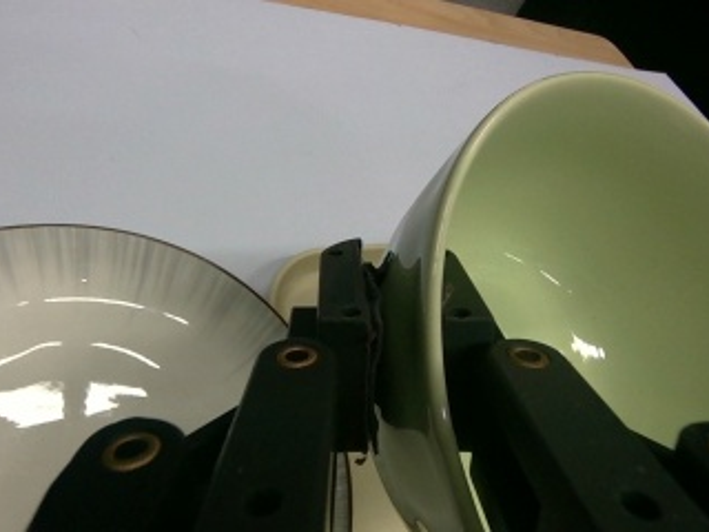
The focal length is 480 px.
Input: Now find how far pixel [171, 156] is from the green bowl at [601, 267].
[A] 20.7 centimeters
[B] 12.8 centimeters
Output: A
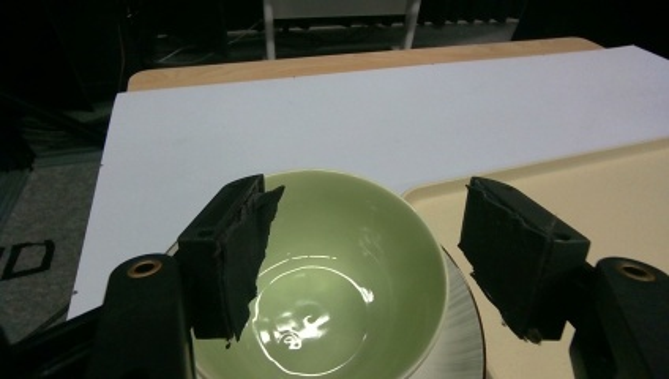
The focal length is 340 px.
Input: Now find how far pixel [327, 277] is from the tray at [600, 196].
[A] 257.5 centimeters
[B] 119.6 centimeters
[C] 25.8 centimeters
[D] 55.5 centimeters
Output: C
